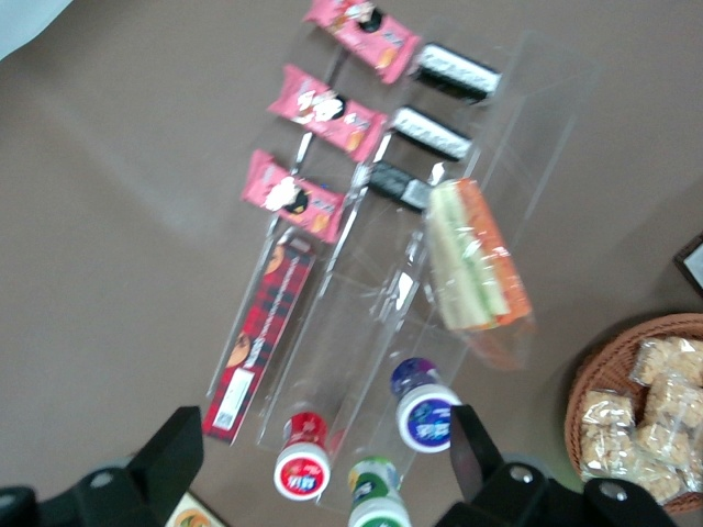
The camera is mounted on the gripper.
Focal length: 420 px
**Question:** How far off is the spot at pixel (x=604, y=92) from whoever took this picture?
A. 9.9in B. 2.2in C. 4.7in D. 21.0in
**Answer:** D

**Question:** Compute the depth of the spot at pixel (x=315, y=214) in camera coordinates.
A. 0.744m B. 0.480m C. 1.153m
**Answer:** B

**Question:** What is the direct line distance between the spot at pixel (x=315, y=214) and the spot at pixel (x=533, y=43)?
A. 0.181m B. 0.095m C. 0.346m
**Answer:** C

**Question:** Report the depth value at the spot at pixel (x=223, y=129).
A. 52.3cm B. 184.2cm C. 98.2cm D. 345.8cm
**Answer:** A

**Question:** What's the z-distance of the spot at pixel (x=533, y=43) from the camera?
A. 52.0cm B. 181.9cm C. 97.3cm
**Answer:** A

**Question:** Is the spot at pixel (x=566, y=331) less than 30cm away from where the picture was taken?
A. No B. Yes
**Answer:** A

